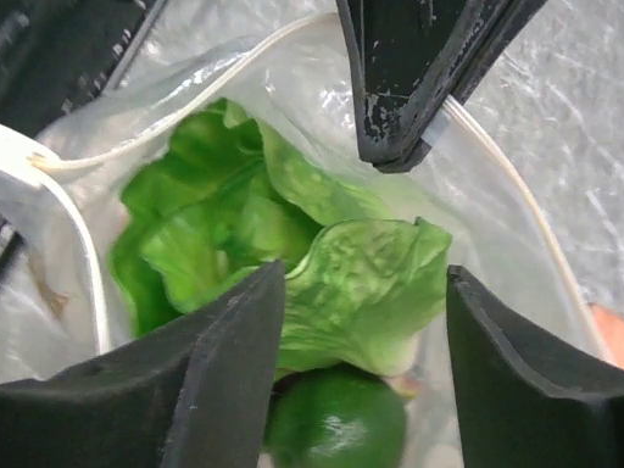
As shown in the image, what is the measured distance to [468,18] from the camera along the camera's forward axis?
11.7 cm

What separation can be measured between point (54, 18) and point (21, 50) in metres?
0.030

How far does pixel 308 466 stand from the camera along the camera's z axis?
0.229 m

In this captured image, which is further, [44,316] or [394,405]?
[44,316]

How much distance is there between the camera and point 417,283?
0.678 feet

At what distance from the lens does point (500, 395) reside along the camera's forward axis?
0.074 m

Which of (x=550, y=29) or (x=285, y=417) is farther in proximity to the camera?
(x=550, y=29)

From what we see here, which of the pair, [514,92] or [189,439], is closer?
[189,439]

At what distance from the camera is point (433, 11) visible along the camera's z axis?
125 mm

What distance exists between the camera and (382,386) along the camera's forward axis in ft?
0.800

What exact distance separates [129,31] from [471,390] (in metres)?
0.359

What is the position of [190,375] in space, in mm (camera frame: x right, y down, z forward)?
(-18, 21, 82)

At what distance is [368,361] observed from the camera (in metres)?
0.220

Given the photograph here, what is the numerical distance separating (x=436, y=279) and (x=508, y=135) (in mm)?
259

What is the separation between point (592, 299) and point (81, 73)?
1.340ft

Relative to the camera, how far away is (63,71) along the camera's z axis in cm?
36.0

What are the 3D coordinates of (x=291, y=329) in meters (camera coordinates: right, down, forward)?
(-0.007, 0.036, 0.202)
